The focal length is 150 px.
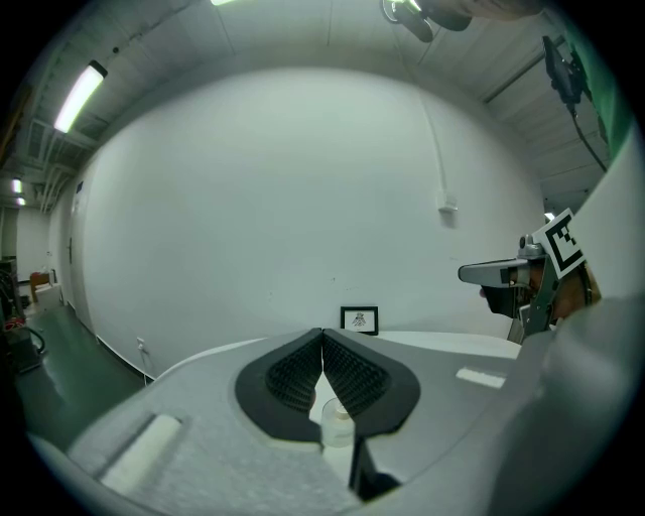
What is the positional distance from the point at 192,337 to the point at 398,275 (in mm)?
1024

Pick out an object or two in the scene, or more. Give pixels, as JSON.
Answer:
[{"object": "bottle", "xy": [337, 421]}]

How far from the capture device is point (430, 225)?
0.589 m

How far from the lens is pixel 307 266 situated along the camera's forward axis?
1.914 ft

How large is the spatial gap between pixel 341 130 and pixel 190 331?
3.988 feet

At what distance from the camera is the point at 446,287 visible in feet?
1.925

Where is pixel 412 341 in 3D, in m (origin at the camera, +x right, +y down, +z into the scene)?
(0.349, 0.331, 0.492)

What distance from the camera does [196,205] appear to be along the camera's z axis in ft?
1.895

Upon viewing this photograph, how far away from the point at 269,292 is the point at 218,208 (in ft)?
1.432

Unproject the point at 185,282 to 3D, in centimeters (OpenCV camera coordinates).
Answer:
(-65.2, 12.9, 57.8)

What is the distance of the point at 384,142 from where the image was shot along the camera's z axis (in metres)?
0.583

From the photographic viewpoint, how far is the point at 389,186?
586 millimetres

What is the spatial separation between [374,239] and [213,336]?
84.9 centimetres

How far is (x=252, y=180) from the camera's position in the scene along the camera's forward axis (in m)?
0.580

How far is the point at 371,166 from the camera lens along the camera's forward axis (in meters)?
0.584
